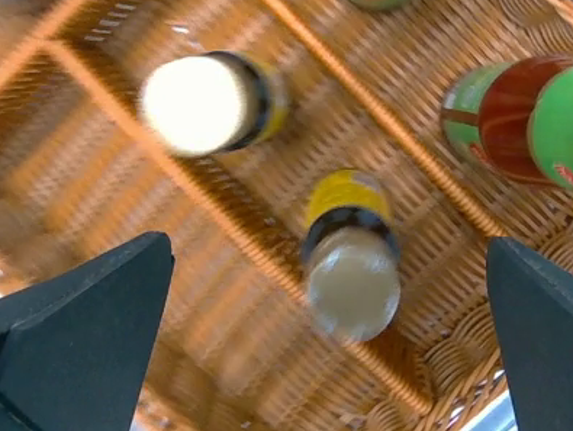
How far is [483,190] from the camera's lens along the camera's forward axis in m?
0.31

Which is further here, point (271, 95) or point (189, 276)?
point (189, 276)

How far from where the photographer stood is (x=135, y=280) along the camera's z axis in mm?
133

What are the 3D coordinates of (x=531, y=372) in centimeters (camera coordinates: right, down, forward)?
(4.9, 3.1, 11.0)

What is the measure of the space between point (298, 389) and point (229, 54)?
0.21 metres

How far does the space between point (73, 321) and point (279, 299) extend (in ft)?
0.76

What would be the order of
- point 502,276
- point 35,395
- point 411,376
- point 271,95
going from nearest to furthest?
1. point 35,395
2. point 502,276
3. point 271,95
4. point 411,376

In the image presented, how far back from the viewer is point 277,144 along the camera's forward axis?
315mm

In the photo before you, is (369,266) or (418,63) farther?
(418,63)

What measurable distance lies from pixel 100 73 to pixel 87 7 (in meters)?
0.03

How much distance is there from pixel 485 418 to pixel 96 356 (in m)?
0.30

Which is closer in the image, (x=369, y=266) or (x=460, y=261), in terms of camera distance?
(x=369, y=266)

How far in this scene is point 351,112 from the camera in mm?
309

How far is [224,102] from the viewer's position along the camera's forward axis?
16.1cm

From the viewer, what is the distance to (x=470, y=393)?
281 mm

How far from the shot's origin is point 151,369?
309 millimetres

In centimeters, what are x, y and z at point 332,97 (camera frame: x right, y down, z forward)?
(2.6, -6.4, 30.8)

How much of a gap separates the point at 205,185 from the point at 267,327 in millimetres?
102

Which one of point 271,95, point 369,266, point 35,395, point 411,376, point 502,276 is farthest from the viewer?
point 411,376

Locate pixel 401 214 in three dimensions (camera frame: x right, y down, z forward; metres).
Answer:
(0.065, -0.001, 0.319)

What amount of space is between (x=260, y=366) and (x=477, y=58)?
0.21 meters

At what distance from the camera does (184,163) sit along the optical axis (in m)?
0.28

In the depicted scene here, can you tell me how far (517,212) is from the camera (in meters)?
0.31
